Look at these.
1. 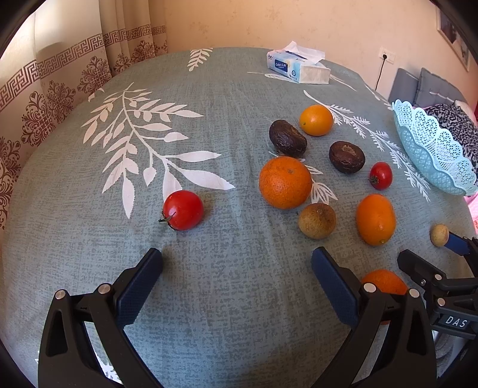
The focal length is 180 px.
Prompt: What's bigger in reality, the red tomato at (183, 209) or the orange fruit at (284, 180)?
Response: the orange fruit

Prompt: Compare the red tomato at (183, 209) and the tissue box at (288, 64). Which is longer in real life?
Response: the tissue box

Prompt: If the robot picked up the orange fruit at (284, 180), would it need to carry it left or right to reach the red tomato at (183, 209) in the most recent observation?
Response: left

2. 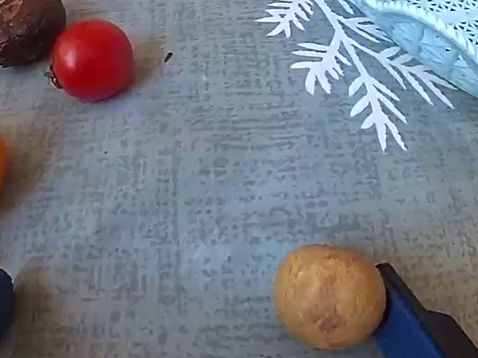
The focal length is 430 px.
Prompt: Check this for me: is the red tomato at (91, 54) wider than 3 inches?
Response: no

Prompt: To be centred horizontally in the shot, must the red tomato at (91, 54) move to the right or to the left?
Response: right

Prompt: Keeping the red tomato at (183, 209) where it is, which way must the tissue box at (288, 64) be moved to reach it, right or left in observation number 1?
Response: left

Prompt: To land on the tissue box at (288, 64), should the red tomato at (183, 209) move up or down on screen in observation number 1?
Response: up

